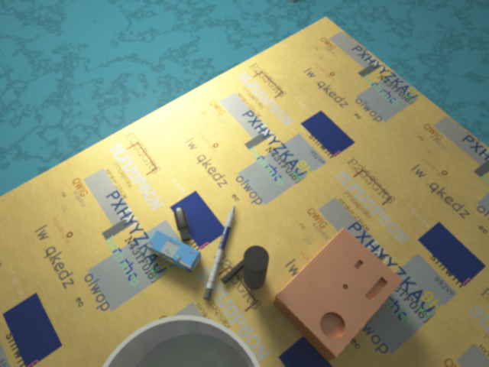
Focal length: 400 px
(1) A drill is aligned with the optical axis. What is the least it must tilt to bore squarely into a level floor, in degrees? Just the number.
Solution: 28
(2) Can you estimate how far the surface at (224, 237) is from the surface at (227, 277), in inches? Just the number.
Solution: 2.2
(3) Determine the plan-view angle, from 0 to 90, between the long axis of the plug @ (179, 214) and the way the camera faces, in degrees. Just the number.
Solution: 16
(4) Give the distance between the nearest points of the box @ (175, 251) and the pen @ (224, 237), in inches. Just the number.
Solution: 0.7
